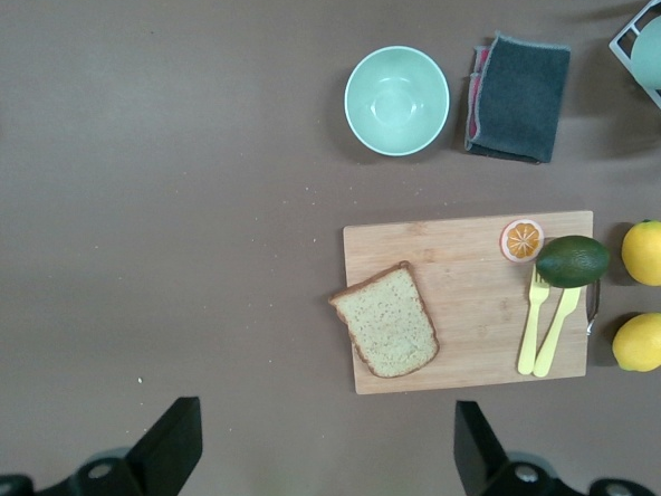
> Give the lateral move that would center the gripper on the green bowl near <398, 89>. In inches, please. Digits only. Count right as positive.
2.4
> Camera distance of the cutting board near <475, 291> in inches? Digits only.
22.9
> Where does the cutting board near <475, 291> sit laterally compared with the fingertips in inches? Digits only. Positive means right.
6.7
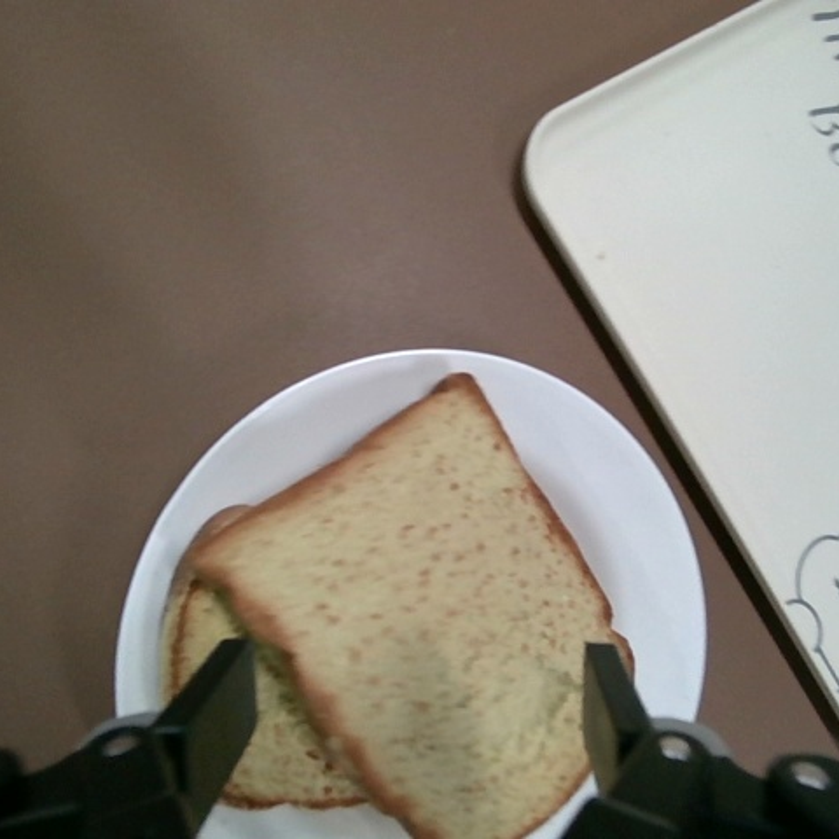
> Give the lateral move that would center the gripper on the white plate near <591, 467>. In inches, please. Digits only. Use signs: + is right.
2.5
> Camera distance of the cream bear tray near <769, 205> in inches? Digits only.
14.1
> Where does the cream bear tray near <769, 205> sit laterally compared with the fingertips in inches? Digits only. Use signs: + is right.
6.8
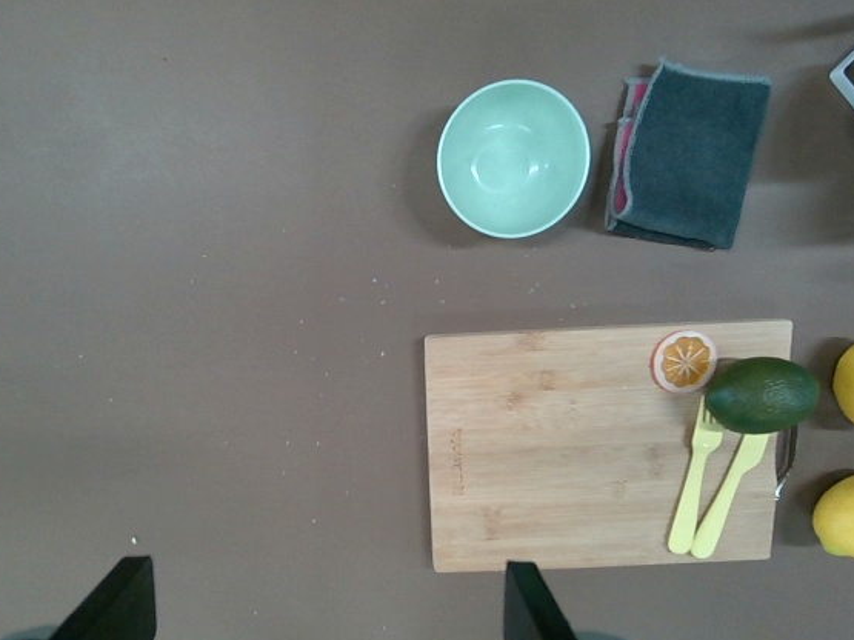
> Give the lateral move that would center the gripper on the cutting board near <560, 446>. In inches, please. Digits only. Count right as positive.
7.4
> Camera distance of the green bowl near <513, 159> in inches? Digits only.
19.9
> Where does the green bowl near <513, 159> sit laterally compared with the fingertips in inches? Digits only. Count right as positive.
5.2
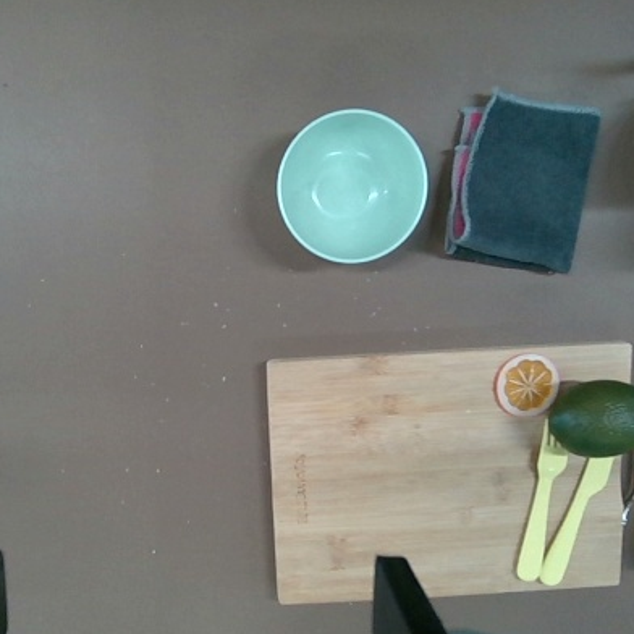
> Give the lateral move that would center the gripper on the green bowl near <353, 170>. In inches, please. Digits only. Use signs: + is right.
4.5
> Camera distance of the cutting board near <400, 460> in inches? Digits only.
22.6
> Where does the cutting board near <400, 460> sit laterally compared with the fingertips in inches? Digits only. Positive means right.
6.5
